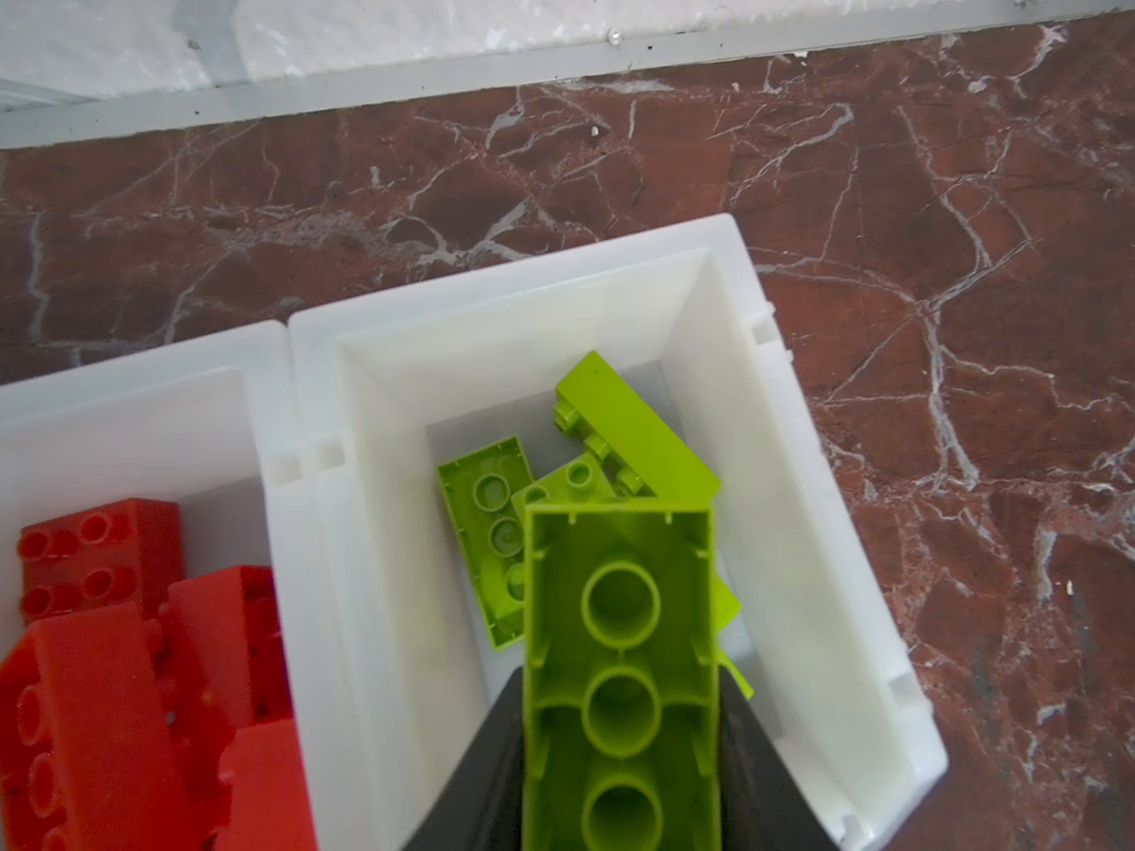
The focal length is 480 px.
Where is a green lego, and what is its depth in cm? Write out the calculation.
Location: (621, 654)
Endpoints: (526, 674), (716, 674)
Size in the image = 716 - 526 = 190 px
Actual size: about 3.2 cm
Distance = focal length * actual size / size in the image = 480 * 3.2 / 190 = 8.1 cm
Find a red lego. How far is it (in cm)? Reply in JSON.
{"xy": [101, 557], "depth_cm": 15.4}
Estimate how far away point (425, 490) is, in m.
0.158
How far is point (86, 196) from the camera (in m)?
0.197
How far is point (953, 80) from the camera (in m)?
0.266
